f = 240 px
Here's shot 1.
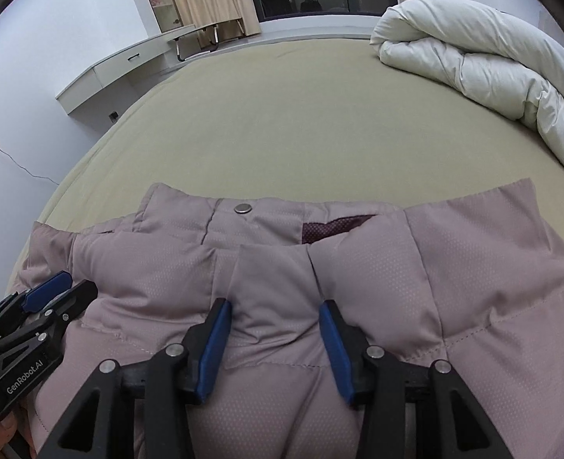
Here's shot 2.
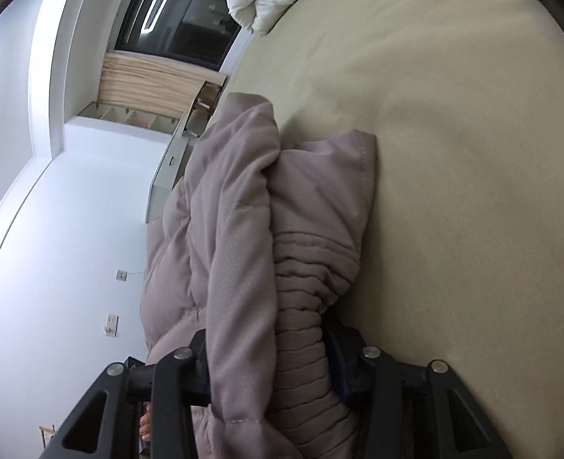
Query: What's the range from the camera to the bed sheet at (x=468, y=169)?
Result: 5.8 centimetres
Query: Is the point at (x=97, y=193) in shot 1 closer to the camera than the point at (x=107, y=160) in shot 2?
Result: yes
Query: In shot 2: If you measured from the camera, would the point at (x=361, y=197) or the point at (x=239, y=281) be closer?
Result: the point at (x=239, y=281)
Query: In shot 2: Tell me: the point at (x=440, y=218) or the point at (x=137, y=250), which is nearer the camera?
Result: the point at (x=440, y=218)
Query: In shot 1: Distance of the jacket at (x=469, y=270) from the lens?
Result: 10.8 centimetres
